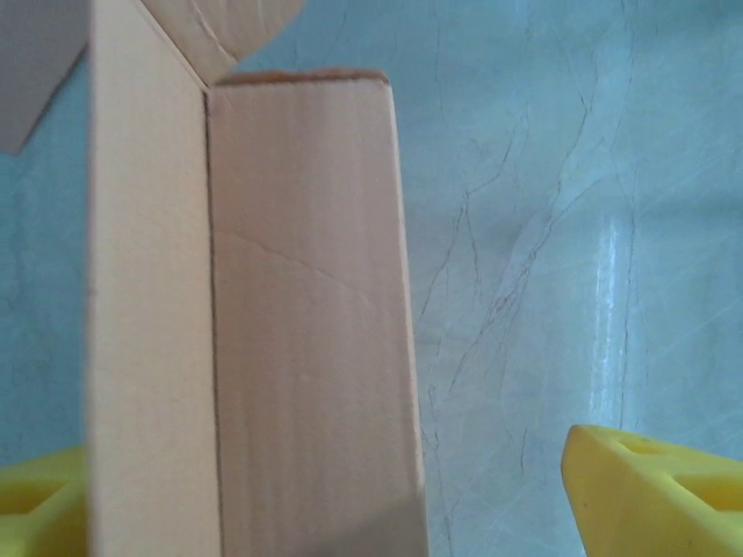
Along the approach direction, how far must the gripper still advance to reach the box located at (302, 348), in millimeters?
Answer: 7 millimeters.
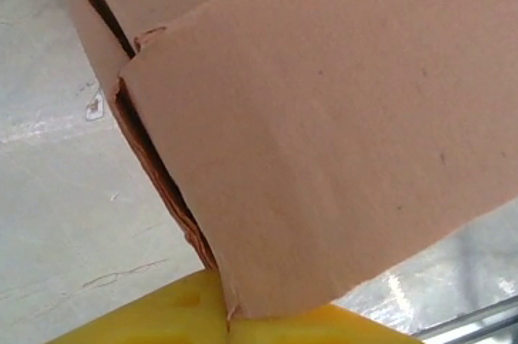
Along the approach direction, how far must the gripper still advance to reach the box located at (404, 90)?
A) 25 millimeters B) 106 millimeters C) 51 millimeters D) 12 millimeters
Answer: D)
